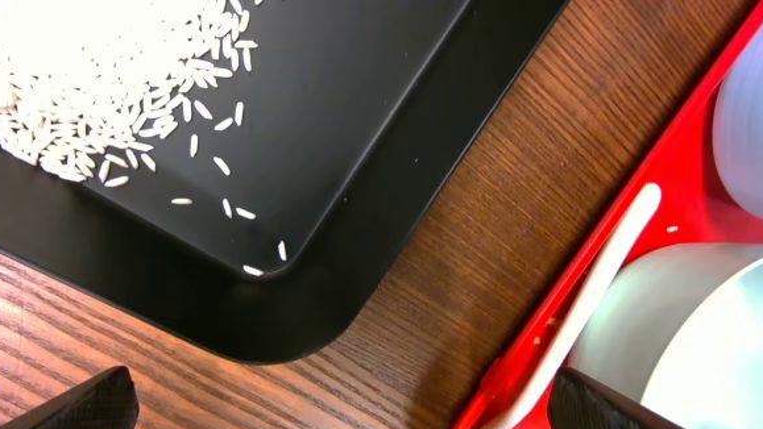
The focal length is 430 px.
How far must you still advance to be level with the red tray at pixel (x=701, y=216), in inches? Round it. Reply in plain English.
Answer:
It's 4 inches.
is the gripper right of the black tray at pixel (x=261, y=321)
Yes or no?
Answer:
Yes.
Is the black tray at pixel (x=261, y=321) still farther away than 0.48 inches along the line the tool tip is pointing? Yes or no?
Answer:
Yes.
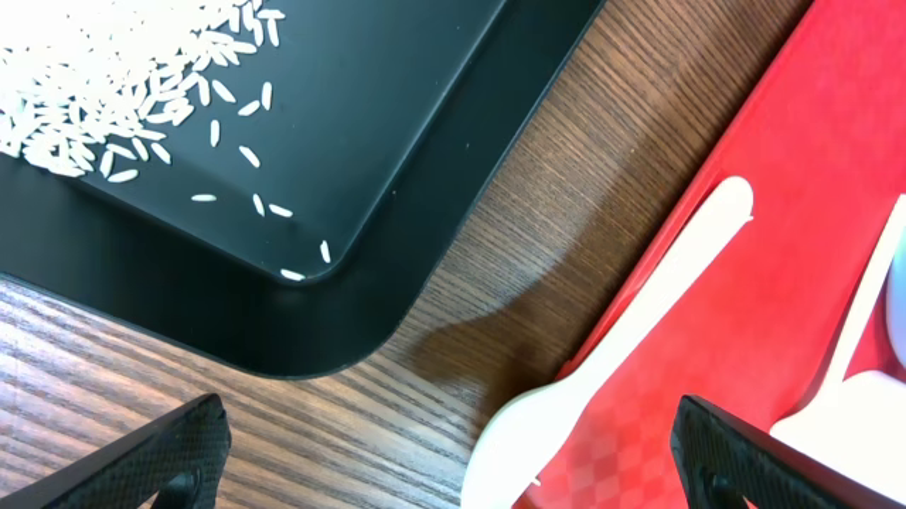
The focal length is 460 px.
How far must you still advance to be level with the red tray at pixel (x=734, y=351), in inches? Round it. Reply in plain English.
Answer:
It's 4 inches.
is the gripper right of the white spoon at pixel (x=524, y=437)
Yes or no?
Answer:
No.
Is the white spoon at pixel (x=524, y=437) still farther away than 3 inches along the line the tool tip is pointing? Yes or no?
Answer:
No.
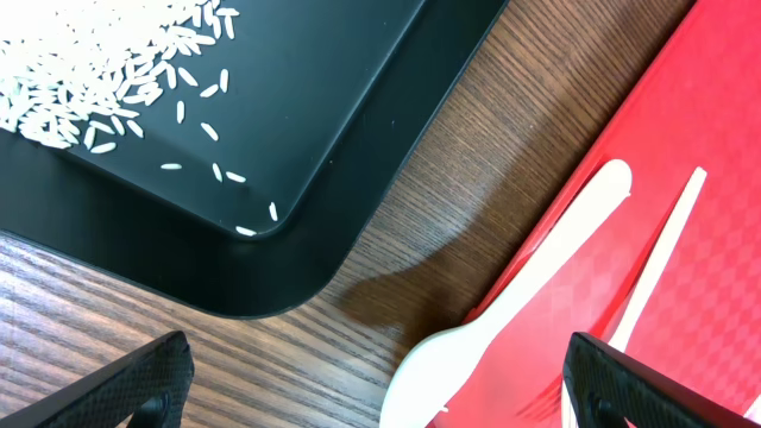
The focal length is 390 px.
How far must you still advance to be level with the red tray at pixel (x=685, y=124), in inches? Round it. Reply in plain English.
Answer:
It's 5 inches.
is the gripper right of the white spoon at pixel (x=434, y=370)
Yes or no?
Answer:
No.
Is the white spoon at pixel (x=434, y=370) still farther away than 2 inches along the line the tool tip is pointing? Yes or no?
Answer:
No.
